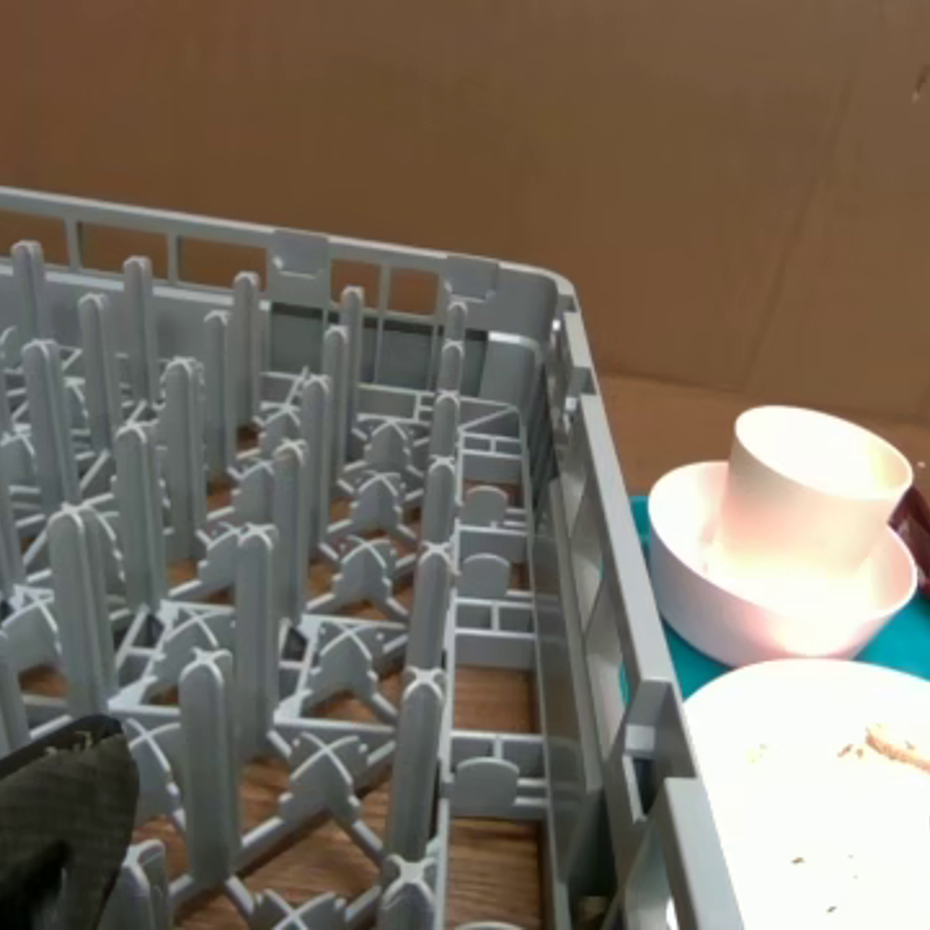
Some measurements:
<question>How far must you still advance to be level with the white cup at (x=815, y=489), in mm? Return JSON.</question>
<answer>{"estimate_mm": 218}</answer>
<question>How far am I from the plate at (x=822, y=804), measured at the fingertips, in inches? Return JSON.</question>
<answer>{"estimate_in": 9}</answer>
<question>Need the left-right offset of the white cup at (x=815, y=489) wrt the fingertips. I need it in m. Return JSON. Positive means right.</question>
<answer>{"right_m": 0.11}</answer>
